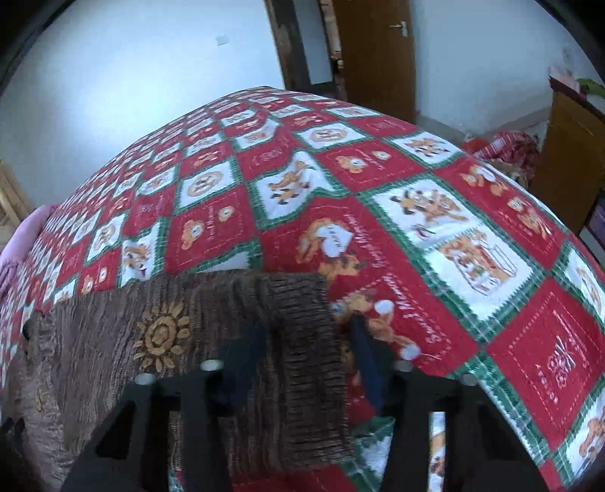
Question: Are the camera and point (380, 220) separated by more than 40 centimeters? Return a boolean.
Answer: False

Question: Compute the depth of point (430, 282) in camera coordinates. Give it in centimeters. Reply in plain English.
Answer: The range from the camera to point (430, 282) is 12.5 centimeters.

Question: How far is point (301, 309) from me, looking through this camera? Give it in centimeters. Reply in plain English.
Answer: Looking through the camera, point (301, 309) is about 12.7 centimeters away.

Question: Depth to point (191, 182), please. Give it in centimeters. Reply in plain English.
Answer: The camera sees point (191, 182) at a depth of 28.1 centimeters.

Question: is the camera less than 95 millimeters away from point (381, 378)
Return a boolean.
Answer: True

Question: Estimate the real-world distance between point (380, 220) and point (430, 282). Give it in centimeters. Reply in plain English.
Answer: Point (380, 220) and point (430, 282) are 6.3 centimeters apart.

